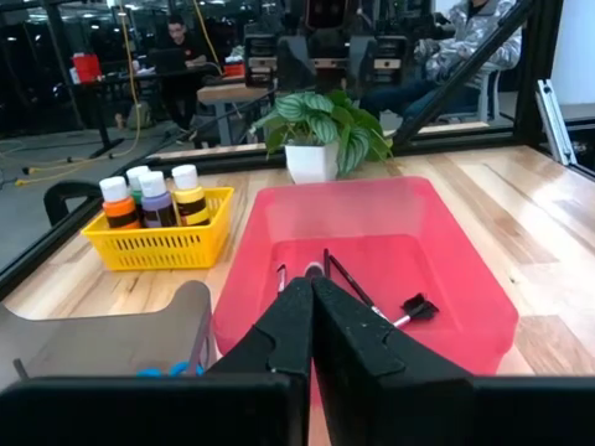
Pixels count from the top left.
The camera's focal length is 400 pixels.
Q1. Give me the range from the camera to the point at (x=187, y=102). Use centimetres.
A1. That's 452.7 cm.

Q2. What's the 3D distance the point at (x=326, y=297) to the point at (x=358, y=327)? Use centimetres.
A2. I'd say 1.6 cm.

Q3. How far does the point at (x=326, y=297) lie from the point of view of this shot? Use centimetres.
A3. Somewhere near 8.9 cm.

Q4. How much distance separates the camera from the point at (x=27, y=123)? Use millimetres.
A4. I'd say 4725 mm.

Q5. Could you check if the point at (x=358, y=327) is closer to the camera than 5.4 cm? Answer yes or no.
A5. No.

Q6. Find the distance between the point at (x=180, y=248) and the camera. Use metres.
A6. Its depth is about 0.437 m.

